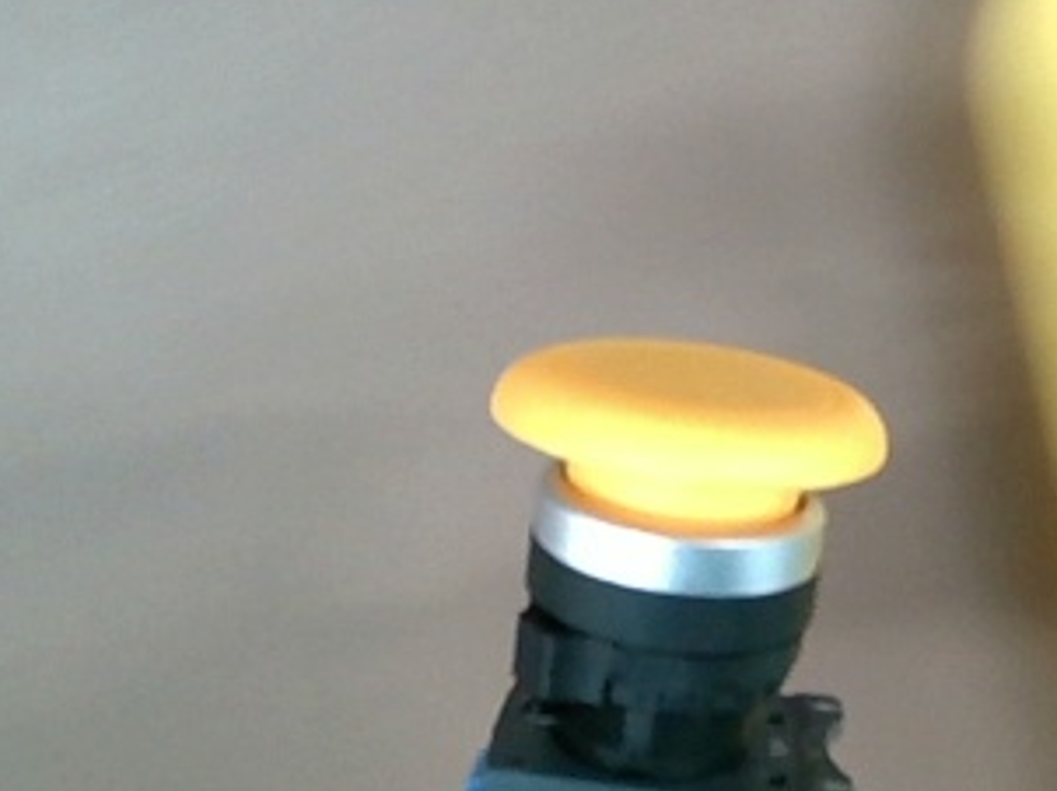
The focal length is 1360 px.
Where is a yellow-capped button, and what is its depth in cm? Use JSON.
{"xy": [691, 435], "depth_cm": 12.6}
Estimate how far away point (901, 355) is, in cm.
27.2
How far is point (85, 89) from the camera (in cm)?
25.3
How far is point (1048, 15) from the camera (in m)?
0.24
